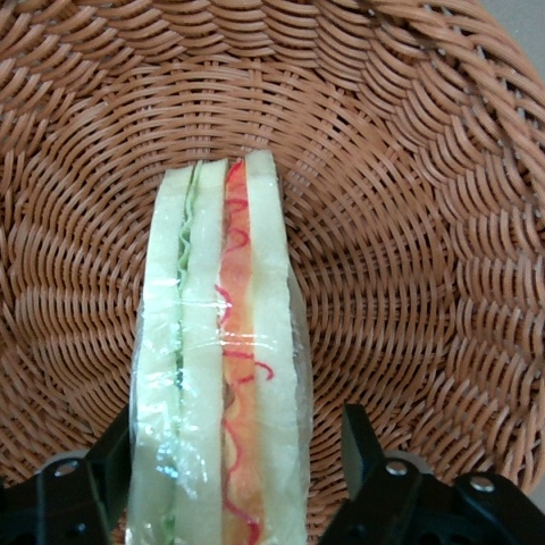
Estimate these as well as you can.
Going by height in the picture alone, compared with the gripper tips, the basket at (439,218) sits higher.
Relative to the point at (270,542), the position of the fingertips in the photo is higher.
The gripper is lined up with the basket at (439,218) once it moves 3.2 inches to the right and 2.9 inches up.
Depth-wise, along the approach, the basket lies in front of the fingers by 1.6 inches.
